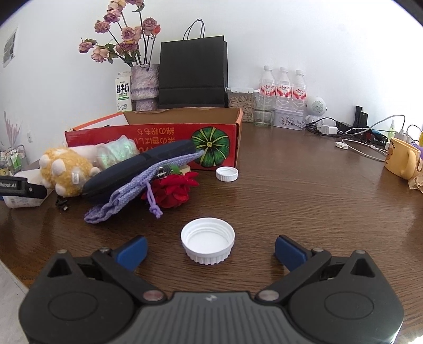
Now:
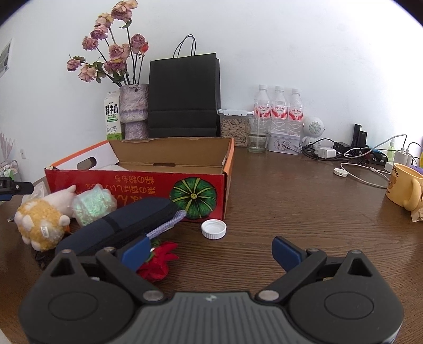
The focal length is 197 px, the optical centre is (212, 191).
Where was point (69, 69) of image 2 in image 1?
[80, 51]
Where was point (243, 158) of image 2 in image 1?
[249, 130]
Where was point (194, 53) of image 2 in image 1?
[203, 35]
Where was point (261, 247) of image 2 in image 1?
[269, 188]
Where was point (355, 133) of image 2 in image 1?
[356, 115]
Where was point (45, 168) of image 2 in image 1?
[66, 131]
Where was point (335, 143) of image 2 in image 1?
[337, 123]
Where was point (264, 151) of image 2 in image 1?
[269, 125]
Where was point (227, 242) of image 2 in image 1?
[239, 184]
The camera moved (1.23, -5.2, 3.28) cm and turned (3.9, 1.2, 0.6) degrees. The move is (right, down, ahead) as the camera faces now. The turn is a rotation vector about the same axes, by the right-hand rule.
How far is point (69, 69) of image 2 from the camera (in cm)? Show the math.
Same point in image 1: (80, 51)
Lens distortion: too large to triangulate
Estimated depth ≈ 51.9 cm
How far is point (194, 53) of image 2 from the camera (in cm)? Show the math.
Same point in image 1: (203, 35)
Lens distortion: too large to triangulate
Estimated depth ≈ 60.5 cm
